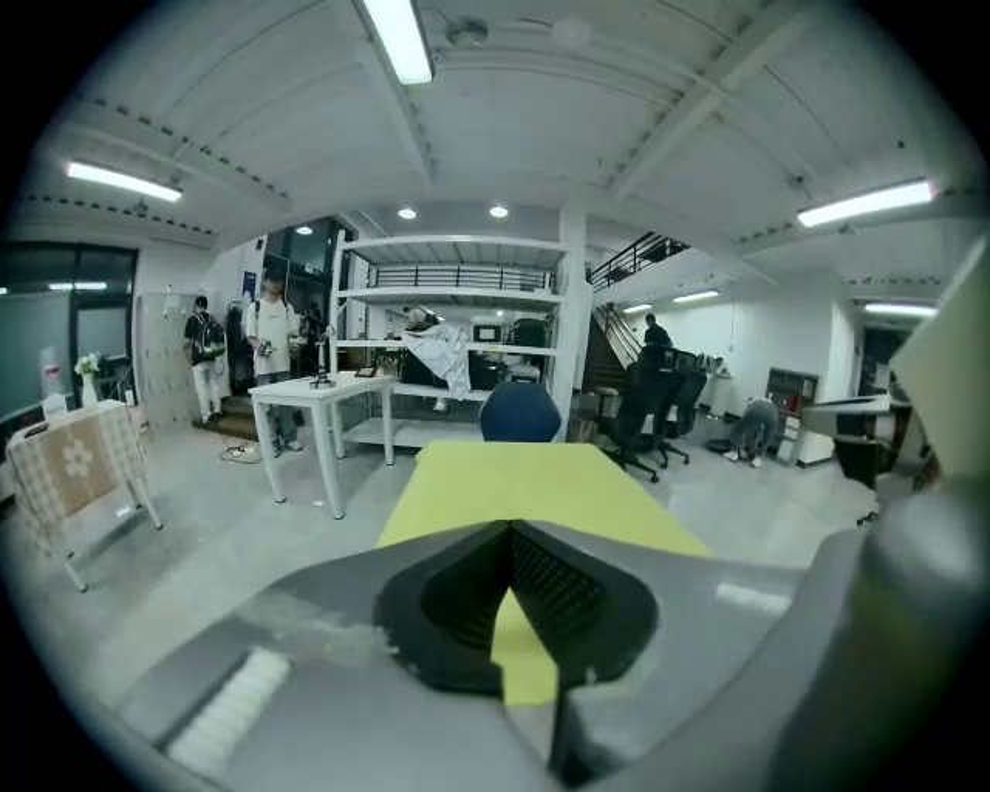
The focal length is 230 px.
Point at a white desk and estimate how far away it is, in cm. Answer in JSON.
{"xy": [317, 395], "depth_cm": 97.2}
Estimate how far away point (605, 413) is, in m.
2.20
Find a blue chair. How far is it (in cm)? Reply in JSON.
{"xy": [520, 413], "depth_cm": 125.7}
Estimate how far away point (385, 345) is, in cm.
174.6
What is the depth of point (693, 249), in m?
2.66
